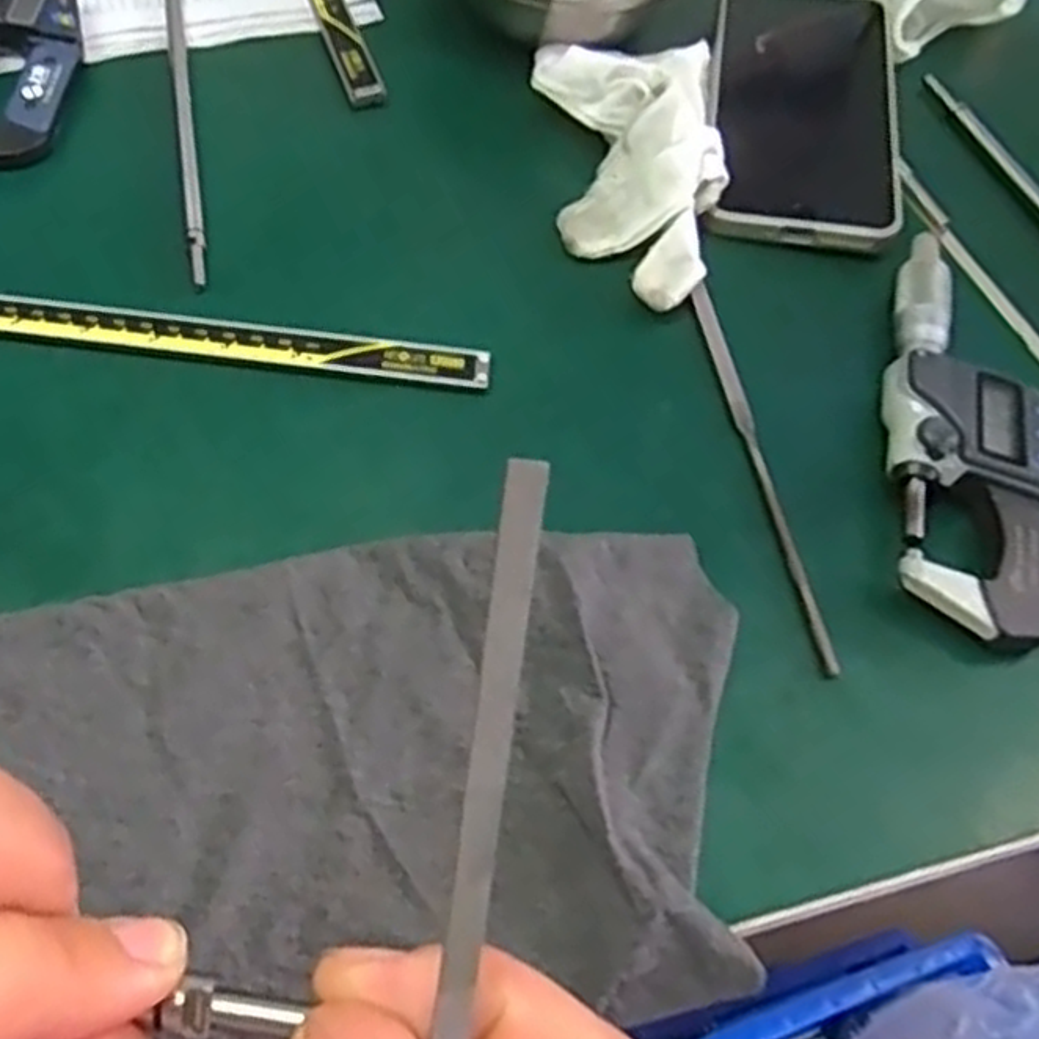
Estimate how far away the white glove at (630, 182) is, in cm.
41.1
